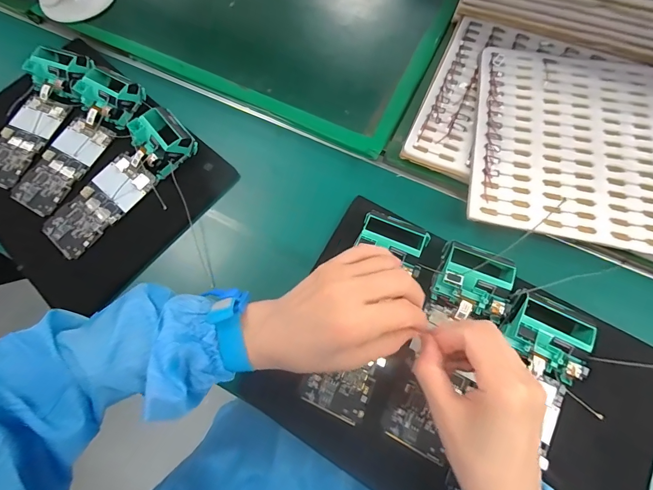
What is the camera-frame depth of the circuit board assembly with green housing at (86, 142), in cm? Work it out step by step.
Edges: (122, 75), (26, 208)
True size across the line of sight ≈ 20.5 cm
Size in pixels = sqrt((122 - 26)^2 + (208 - 75)^2) = 164 px
Focal length ≈ 370 px
Depth = focal length * true size / size in pixels = 370 * 20.5 / 164 = 46.2 cm
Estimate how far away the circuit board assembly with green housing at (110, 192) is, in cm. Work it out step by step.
Edges: (49, 239), (179, 121)
True size across the line of sight ≈ 20.8 cm
Size in pixels = sqrt((179 - 49)^2 + (239 - 121)^2) = 176 px
Depth = focal length * true size / size in pixels = 370 * 20.8 / 176 = 43.7 cm
